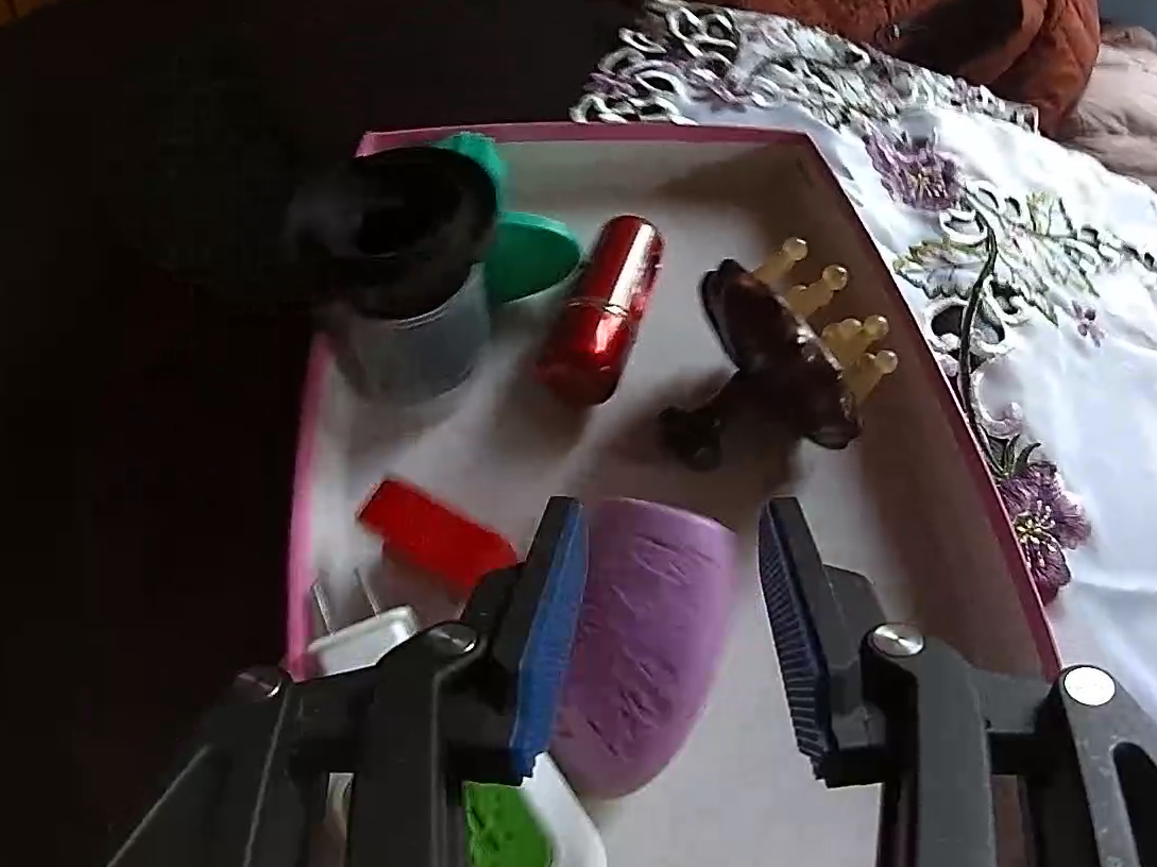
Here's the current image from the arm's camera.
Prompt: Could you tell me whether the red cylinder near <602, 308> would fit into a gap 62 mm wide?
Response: yes

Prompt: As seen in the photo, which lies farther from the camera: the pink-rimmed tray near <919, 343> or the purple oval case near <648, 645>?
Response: the pink-rimmed tray

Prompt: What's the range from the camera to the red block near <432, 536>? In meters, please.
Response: 0.139 m

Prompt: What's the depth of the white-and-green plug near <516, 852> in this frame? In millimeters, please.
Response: 91 mm

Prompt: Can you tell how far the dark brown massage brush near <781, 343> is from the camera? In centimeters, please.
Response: 16.5 cm

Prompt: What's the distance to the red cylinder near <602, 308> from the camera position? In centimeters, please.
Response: 20.1 cm

